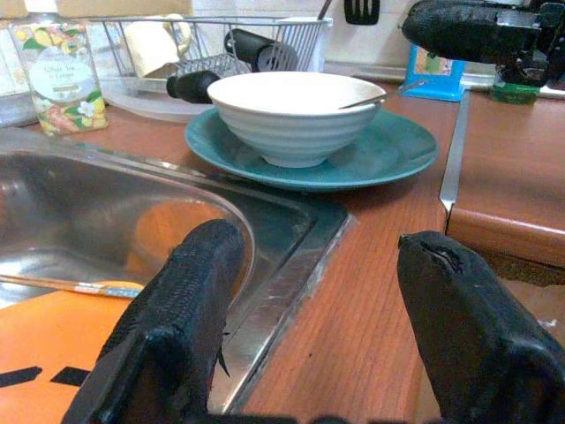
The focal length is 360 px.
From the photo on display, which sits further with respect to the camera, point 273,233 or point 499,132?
point 499,132

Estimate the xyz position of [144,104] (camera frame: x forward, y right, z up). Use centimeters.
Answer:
(49.7, -20.1, 15.5)

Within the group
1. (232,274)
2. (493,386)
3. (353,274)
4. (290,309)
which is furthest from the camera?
(353,274)

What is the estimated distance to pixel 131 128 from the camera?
1.515ft

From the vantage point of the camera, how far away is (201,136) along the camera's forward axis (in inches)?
13.36

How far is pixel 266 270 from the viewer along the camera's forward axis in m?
0.223

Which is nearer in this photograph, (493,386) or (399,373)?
(493,386)

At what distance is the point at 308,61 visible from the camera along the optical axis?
0.667 metres

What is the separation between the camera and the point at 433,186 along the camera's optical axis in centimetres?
33.3

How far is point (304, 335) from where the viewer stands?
187 mm

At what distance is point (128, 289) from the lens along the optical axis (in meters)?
0.403

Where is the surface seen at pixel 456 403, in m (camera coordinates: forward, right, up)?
(0.069, 0.033, -0.037)

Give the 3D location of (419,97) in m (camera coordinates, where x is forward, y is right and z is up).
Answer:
(0.643, 0.243, 0.213)

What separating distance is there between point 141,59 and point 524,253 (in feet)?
1.831

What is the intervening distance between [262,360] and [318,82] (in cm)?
31.1

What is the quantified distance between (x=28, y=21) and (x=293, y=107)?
30.4cm

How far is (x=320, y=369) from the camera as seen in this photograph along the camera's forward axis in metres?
0.170

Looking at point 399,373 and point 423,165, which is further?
point 423,165

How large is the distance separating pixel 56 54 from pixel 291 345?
16.53 inches

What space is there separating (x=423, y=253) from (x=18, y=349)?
37.6cm

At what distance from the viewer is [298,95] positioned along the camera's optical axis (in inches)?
15.50

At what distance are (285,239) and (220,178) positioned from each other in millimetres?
106

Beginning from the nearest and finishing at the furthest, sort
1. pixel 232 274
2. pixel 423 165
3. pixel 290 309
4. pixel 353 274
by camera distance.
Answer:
1. pixel 232 274
2. pixel 290 309
3. pixel 353 274
4. pixel 423 165
